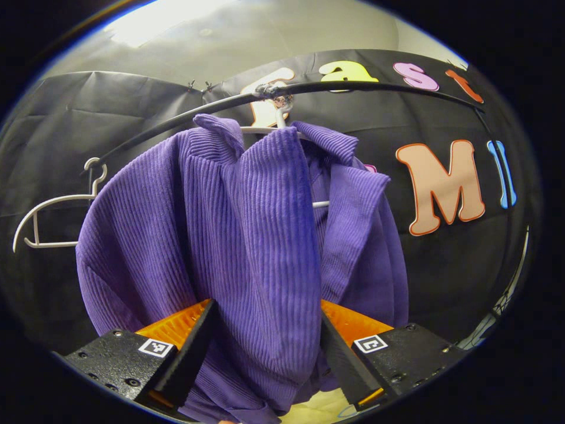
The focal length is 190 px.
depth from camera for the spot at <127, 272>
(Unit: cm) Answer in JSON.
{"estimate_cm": 9.8}
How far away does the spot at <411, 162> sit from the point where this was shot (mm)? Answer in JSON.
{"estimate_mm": 405}
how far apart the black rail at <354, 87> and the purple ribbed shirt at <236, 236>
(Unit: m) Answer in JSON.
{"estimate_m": 0.256}
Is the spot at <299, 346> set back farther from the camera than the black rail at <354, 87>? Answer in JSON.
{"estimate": false}
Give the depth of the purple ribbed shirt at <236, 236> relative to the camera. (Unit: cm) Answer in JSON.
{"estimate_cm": 11.0}
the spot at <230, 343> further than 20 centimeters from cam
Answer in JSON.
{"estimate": false}
